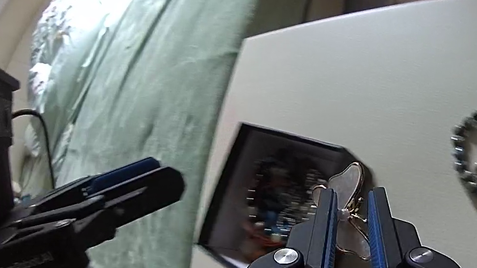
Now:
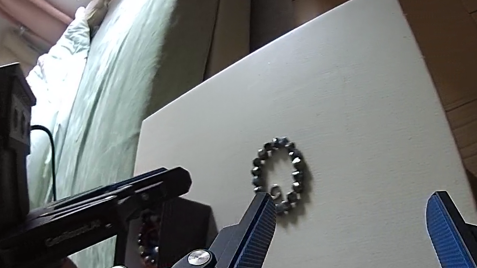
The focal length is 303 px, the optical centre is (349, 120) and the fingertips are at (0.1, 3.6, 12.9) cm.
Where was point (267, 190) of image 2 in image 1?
[469, 168]
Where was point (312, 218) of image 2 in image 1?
out of view
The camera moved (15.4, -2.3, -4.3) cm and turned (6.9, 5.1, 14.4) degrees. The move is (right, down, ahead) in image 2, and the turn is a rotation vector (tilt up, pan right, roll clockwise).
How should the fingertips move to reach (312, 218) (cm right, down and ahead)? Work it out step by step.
Match in image 1: out of view, so can't triangulate
Depth ≈ 23.0 cm
Right of the camera ≈ -2.9 cm
Down from the camera ≈ 7.7 cm
From the fingertips = (right, down, depth) − fingertips = (-2.9, 7.7, 23.0) − (0.1, 3.6, 12.9) = (-3.0, 4.1, 10.1) cm
Is that point where the fingertips would close? no
